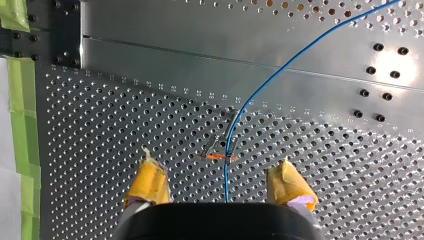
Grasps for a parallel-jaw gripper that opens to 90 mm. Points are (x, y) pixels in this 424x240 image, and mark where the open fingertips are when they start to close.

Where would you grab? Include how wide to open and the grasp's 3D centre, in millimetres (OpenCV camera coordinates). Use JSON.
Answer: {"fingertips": [[194, 145], [246, 155]], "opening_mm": 82, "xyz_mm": [11, 34, 463]}

